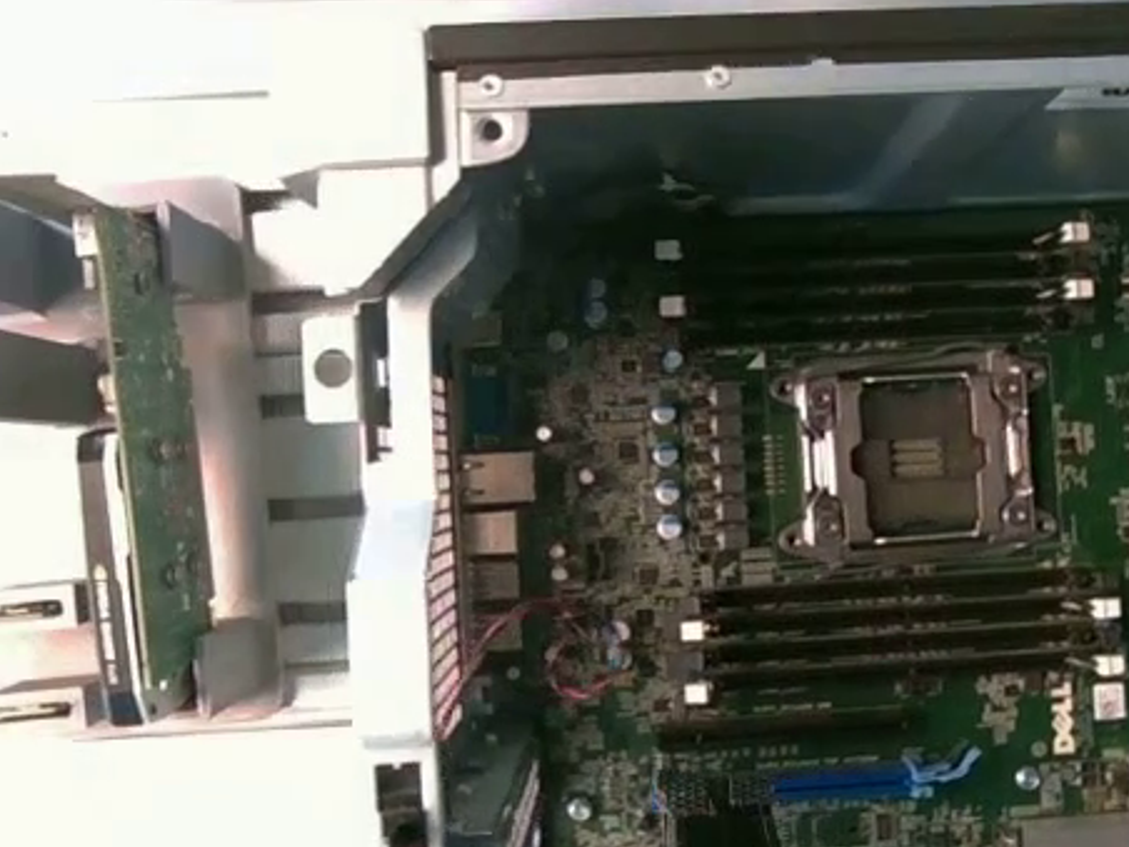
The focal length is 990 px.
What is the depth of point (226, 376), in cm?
37.3
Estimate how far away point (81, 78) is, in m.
0.383
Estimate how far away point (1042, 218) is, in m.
0.365
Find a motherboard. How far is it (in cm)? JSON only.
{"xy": [625, 445], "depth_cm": 36.0}
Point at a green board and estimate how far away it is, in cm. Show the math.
Pixel: (153, 445)
Endpoints: (133, 210), (183, 707)
Apparent size = sqrt((183 - 133)^2 + (707 - 210)^2) = 500 px
True size ≈ 16.4 cm
Distance from the camera = focal length * true size / apparent size = 990 * 16.4 / 500 = 32.5 cm
